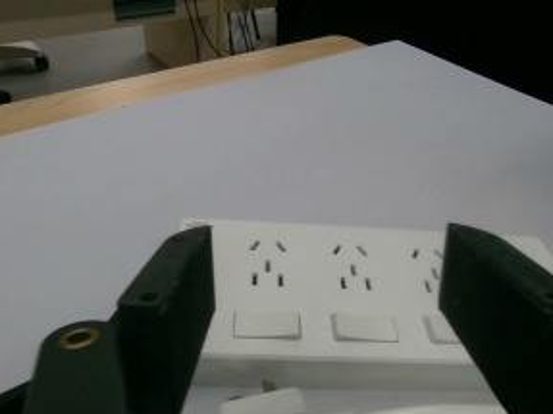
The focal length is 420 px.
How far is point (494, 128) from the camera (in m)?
0.408
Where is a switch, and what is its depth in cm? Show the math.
Pixel: (359, 328)
Endpoints: (334, 327), (395, 327)
Size in the image = 395 - 334 = 61 px
Physical size ≈ 2.9 cm
Distance = focal length · physical size / size in the image = 420 · 2.9 / 61 = 20.0 cm
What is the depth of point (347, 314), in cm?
19.3
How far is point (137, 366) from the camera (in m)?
0.072
